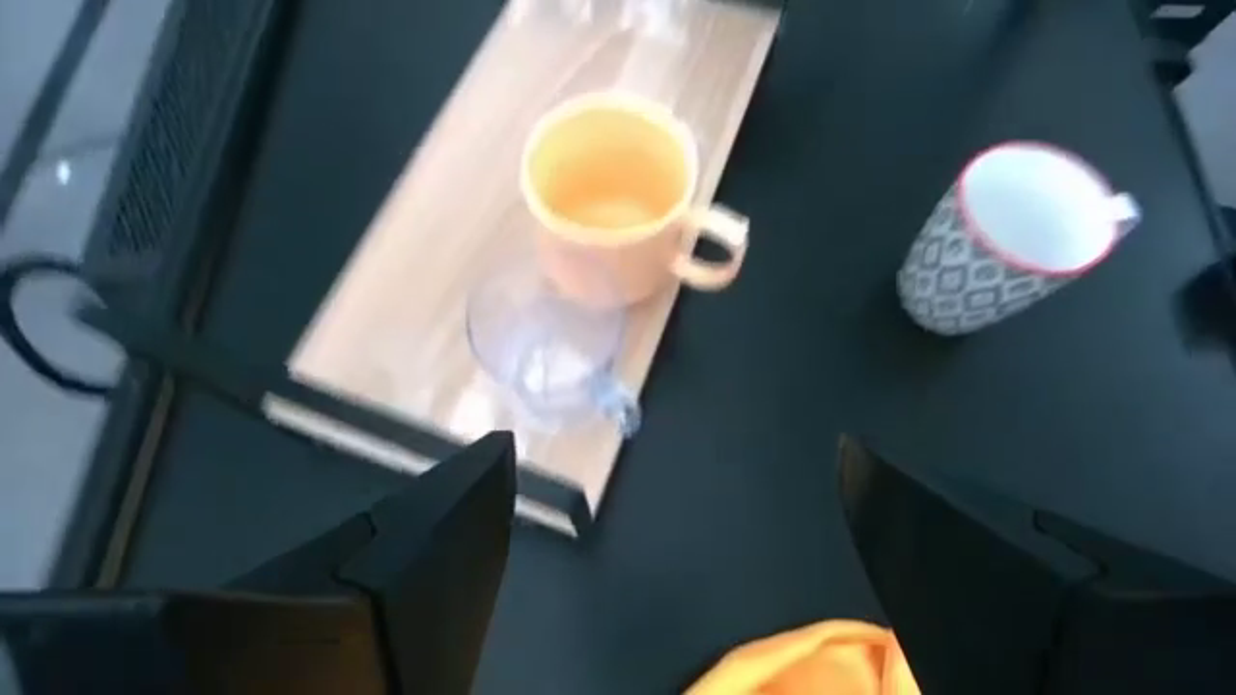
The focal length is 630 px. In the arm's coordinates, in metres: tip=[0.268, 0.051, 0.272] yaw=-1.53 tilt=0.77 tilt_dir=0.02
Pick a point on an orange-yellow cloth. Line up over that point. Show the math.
Orange-yellow cloth: pixel (839, 657)
Going straight down, the gripper lands at: (634, 581)
Error right in the image ≈ 0.108 m
Error up in the image ≈ -0.039 m
Image right, in the arm's axes = (cos(yaw), sin(yaw)) = (cos(-1.53), sin(-1.53)) = (0.041, -0.999)
Image up, in the arm's axes = (-sin(yaw), cos(yaw)) = (0.999, 0.041)
Move = error right × image right + error up × image up = 0.108 × (0.041, -0.999) + (-0.039) × (0.999, 0.041) = (-0.035, -0.109) m
Goal = tip + move = (0.268, 0.051) + (-0.035, -0.109) = (0.233, -0.058) m
Distance to move = √((-0.035)² + (-0.109)²) = 0.114 m
Lined up to begin with (within 0.02 m)? 0.114 ≥ 0.02, so no
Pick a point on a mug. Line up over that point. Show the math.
Mug: pixel (1032, 221)
Going straight down, the gripper lands at: (634, 581)
Error right in the image ≈ 0.209 m
Error up in the image ≈ 0.172 m
Image right, in the arm's axes = (cos(yaw), sin(yaw)) = (cos(-1.53), sin(-1.53)) = (0.041, -0.999)
Image up, in the arm's axes = (-sin(yaw), cos(yaw)) = (0.999, 0.041)
Move = error right × image right + error up × image up = 0.209 × (0.041, -0.999) + 0.172 × (0.999, 0.041) = (0.180, -0.202) m
Goal = tip + move = (0.268, 0.051) + (0.180, -0.202) = (0.448, -0.151) m
Distance to move = √(0.180² + (-0.202)²) = 0.271 m
Lined up to begin with (within 0.02 m)? 0.271 ≥ 0.02, so no
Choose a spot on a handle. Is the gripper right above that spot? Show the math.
Handle: pixel (615, 398)
Going straight down, the gripper lands at: (634, 581)
Error right in the image ≈ -0.011 m
Error up in the image ≈ 0.095 m
Image right, in the arm's axes = (cos(yaw), sin(yaw)) = (cos(-1.53), sin(-1.53)) = (0.041, -0.999)
Image up, in the arm's axes = (-sin(yaw), cos(yaw)) = (0.999, 0.041)
Move = error right × image right + error up × image up = -0.011 × (0.041, -0.999) + 0.095 × (0.999, 0.041) = (0.094, 0.015) m
Goal = tip + move = (0.268, 0.051) + (0.094, 0.015) = (0.362, 0.066) m
Distance to move = √(0.094² + 0.015²) = 0.095 m
Lined up (within 0.02 m)? 0.095 ≥ 0.02, so no
